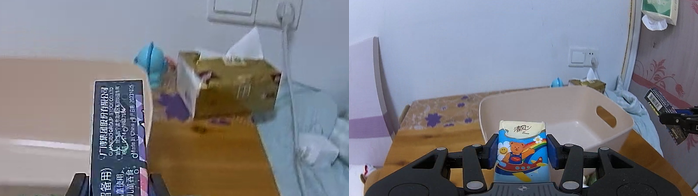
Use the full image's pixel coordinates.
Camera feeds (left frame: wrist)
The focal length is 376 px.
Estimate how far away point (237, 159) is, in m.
0.447
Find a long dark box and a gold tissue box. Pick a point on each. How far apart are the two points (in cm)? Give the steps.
Long dark box: pixel (119, 170), depth ≈ 13.3 cm
Gold tissue box: pixel (231, 85), depth ≈ 49.9 cm
Offset in the image plane ≈ 15.9 cm
Depth offset = 49.9 - 13.3 = 36.6 cm
Straight-line distance = sqrt(offset in the image plane^2 + depth offset^2) = sqrt(15.9^2 + 36.6^2) = 39.9 cm
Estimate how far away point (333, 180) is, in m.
0.482
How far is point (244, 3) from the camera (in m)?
0.619
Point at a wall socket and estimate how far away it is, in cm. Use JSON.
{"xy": [256, 0], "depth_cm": 61.4}
